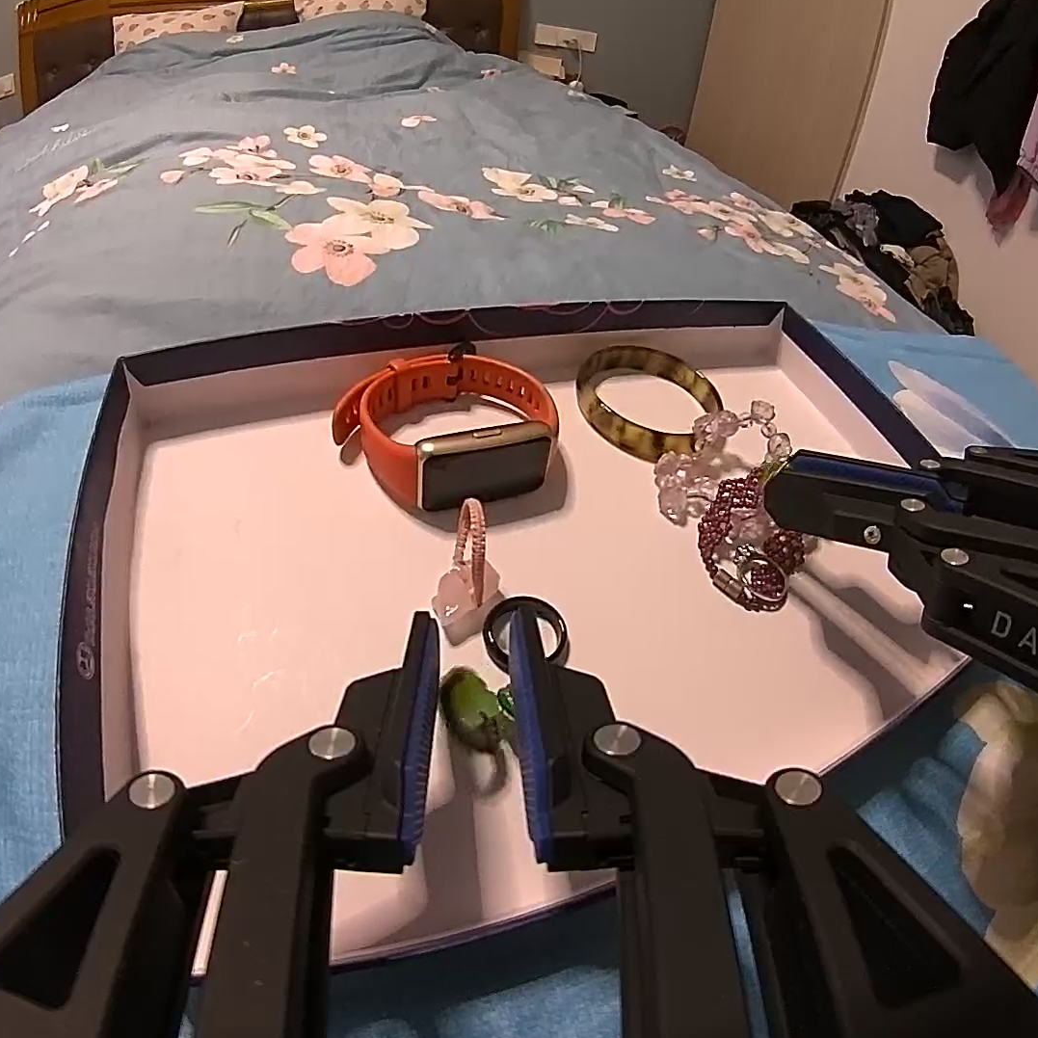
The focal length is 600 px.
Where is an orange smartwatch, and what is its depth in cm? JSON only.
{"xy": [500, 461], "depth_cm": 17.6}
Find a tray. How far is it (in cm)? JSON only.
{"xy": [243, 570], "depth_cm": 16.0}
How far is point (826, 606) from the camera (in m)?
0.17
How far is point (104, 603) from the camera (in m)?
0.13
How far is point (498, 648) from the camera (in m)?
0.15
